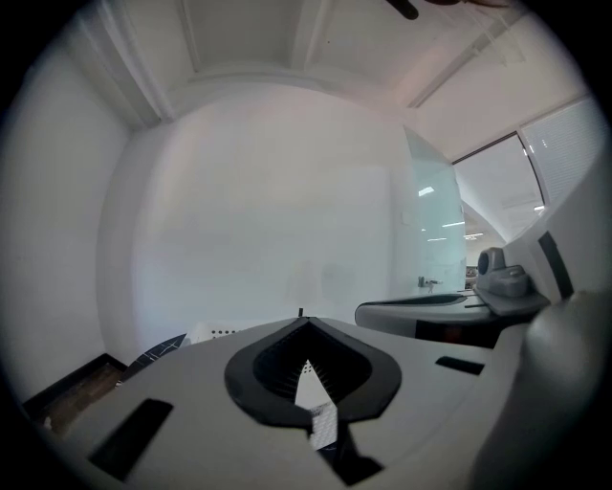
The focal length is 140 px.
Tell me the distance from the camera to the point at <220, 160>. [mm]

707 millimeters

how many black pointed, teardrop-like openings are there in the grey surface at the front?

there's one.

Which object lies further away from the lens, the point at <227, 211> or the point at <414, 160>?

the point at <414, 160>

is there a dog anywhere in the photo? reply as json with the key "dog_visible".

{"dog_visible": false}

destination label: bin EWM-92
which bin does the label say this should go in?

it should go in bin EWM-92.

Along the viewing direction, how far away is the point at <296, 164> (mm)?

795 millimeters

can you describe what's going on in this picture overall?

it's a fisheye view of a plain indoor space with pale walls and a white ceiling. grey surfaces with black parts fill the bottom, including a dark pointed opening with a light strip sticking up in it. on the right there's a glass panel and some grey equipment.

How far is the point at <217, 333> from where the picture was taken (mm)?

277 millimeters

